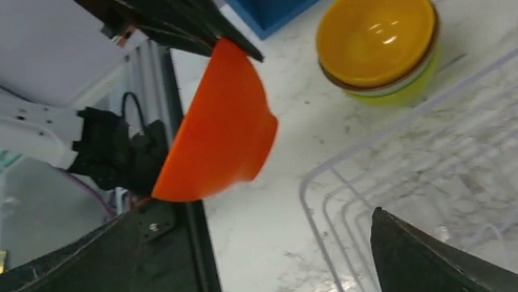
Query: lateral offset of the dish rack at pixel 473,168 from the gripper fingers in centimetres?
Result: 20.7 cm to the right or so.
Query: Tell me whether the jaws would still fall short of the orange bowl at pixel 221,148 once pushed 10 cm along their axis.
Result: No
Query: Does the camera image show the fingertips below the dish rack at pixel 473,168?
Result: Yes.
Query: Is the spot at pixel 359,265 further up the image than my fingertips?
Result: No.
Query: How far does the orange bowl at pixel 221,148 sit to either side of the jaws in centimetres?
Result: My estimate is 1.9 cm to the left.
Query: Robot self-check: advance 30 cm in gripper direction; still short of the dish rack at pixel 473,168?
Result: No
